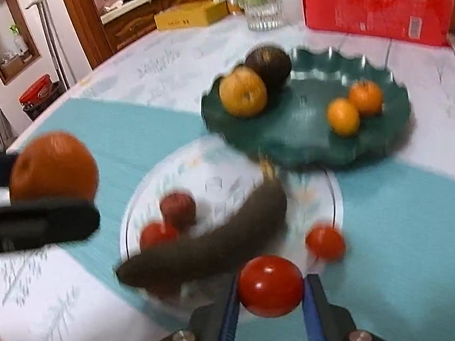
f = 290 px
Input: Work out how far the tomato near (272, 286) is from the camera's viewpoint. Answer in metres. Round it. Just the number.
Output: 0.11
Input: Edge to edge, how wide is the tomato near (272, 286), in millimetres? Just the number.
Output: 26
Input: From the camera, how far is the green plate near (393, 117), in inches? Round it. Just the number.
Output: 11
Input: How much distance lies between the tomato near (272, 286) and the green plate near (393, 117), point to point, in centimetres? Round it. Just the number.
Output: 25
